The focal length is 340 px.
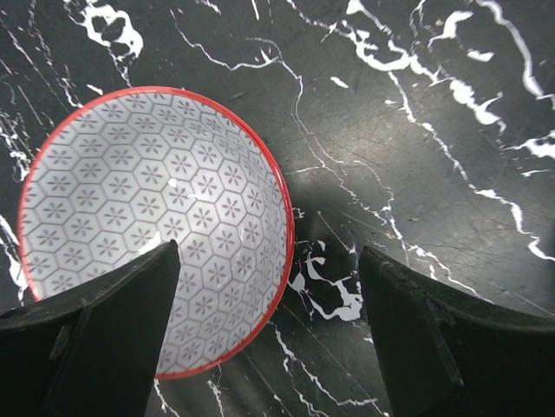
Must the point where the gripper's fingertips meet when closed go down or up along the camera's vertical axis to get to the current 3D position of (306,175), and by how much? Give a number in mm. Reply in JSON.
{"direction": "up", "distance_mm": 37}

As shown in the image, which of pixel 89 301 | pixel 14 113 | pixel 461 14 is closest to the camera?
pixel 89 301

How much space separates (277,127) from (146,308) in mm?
112

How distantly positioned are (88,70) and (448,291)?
215 millimetres

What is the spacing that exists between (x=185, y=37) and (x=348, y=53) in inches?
3.55

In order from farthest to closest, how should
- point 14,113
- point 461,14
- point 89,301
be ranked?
1. point 14,113
2. point 461,14
3. point 89,301

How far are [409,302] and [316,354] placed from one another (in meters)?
0.103

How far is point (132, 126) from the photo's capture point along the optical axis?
14.6 cm

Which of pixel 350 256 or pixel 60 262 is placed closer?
pixel 60 262

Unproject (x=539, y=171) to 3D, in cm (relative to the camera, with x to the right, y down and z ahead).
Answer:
(13.1, -1.9, 16.4)

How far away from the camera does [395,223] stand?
0.175 m

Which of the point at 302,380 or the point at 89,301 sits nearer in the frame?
the point at 89,301

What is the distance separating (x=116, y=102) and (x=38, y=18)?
0.124 m

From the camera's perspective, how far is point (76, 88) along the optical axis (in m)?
0.199

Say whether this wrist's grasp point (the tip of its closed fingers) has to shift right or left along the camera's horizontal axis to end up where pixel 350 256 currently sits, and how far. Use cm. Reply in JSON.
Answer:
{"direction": "right", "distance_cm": 4.4}

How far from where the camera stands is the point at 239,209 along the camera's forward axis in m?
0.180

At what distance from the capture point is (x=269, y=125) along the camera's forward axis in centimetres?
18.3

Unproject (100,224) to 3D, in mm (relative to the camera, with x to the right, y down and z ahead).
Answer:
(-85, 7, 167)

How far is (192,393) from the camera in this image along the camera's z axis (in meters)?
0.195

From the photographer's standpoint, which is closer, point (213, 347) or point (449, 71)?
point (213, 347)

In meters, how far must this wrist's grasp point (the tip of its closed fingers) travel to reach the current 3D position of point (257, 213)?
0.034

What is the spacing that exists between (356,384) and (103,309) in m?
0.145

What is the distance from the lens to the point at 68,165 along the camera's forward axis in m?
0.146

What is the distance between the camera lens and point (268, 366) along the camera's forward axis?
0.187 m

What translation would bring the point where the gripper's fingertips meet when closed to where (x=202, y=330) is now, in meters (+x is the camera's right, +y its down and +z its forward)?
(-0.029, 0.034, 0.001)

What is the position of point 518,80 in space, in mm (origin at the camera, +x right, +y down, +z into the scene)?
(121, -64, 164)

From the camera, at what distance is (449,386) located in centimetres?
7.4
